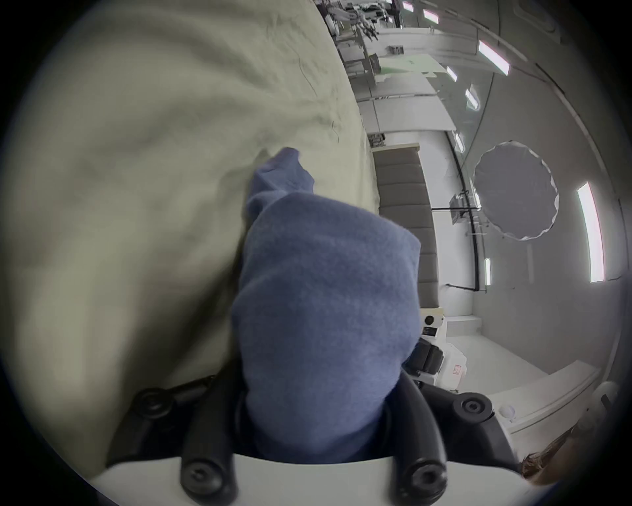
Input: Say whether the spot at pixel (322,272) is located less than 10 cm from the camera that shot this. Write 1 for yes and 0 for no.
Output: 1
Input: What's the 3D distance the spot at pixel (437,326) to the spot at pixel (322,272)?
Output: about 266 mm
